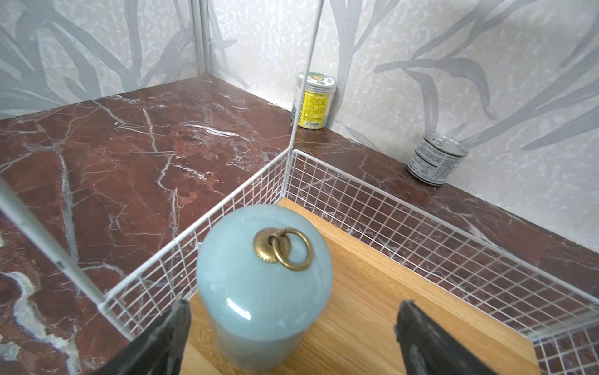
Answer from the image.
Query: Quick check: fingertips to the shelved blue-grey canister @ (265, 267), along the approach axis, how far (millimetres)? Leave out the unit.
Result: 21
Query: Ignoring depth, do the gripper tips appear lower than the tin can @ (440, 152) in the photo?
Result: yes
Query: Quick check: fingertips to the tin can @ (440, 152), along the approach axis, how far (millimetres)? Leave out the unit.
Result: 283
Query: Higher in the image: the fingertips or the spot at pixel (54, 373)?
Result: the fingertips
